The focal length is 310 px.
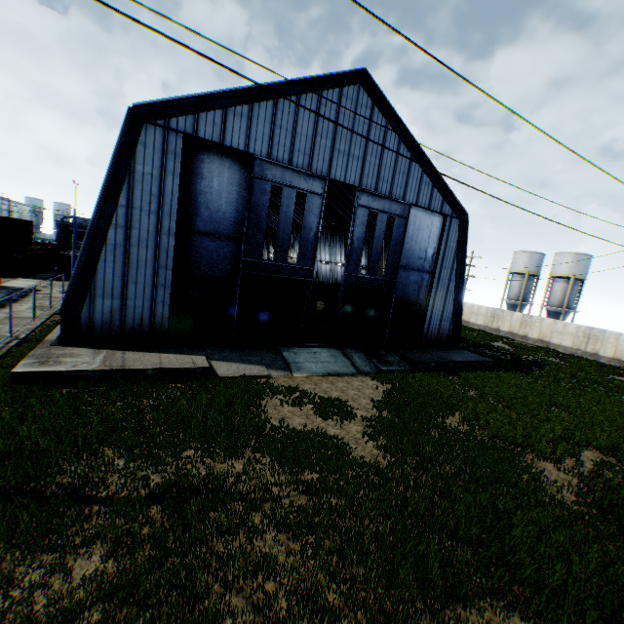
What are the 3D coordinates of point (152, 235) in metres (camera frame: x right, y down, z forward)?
(-7.82, -3.75, 15.30)

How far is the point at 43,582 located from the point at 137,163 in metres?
15.1

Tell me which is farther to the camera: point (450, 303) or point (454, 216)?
point (450, 303)

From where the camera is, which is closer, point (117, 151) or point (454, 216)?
point (117, 151)

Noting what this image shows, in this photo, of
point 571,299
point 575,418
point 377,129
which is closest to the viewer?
point 575,418

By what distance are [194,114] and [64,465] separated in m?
15.3

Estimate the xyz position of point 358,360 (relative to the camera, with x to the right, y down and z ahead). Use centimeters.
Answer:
(299, 312, 2016)

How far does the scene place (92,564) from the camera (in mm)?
5758

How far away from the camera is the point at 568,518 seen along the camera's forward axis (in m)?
8.49

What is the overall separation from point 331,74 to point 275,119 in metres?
4.24

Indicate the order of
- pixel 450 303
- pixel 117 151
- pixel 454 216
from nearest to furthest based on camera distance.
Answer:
pixel 117 151, pixel 454 216, pixel 450 303

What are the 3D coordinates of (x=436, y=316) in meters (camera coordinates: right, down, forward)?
(10.28, 0.36, 25.81)

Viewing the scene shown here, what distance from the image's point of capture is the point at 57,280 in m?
34.2

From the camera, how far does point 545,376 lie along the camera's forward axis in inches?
954

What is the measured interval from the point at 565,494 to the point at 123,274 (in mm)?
19535

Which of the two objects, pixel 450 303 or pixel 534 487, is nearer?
pixel 534 487

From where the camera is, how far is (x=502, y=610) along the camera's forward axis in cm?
603

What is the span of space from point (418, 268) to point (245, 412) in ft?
58.0

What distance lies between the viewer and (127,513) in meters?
6.53

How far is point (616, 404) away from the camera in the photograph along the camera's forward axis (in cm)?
1866

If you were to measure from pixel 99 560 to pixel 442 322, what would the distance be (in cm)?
2561

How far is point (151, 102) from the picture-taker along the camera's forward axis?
45.7ft

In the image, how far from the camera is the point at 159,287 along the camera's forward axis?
1591 centimetres
